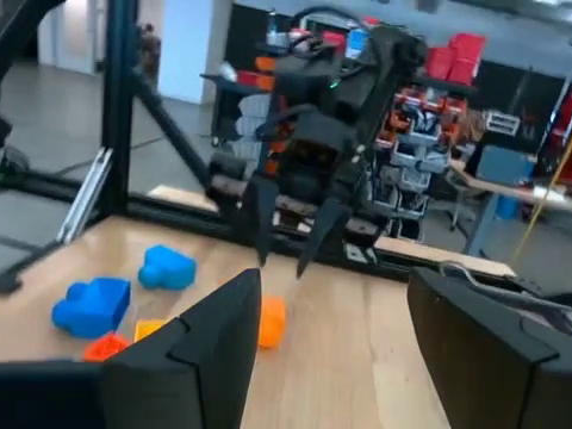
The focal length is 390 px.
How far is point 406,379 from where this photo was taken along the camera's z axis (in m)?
0.410

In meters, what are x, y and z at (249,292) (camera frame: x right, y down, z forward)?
(-0.008, 0.018, 0.088)

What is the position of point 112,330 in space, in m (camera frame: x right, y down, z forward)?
(-0.170, 0.114, 0.379)

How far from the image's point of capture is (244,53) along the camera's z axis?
450.4cm

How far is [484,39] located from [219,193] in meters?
2.099

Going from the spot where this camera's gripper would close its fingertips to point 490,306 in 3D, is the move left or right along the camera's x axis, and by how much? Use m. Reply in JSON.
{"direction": "right", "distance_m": 0.028}

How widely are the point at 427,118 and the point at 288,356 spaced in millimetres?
1918

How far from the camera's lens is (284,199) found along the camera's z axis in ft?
1.243

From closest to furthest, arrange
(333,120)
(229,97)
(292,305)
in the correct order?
(333,120)
(292,305)
(229,97)

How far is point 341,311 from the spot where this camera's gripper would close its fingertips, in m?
0.419

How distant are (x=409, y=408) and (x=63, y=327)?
0.346m

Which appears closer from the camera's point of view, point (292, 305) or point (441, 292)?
point (441, 292)

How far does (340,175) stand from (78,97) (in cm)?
520.4

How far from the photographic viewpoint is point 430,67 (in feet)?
6.694

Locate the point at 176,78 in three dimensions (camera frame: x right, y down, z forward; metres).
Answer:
(-1.428, -1.794, 5.082)

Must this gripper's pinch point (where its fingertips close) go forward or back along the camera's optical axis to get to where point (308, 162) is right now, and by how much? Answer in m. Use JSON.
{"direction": "forward", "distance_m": 0.263}

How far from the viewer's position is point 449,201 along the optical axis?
12.860 feet

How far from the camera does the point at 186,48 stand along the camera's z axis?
4946mm

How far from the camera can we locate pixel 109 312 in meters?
0.373

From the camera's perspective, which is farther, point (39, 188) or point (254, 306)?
point (39, 188)

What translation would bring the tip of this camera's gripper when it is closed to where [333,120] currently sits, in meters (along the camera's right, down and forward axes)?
(0.030, -0.105, 0.244)

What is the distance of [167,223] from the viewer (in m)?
0.633

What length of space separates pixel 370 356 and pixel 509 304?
0.314 metres

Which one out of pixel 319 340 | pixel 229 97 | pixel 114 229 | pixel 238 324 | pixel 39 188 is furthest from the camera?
pixel 229 97

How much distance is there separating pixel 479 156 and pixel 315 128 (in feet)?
6.580

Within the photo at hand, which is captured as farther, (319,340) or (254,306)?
(319,340)

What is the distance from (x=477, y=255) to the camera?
246.3 centimetres
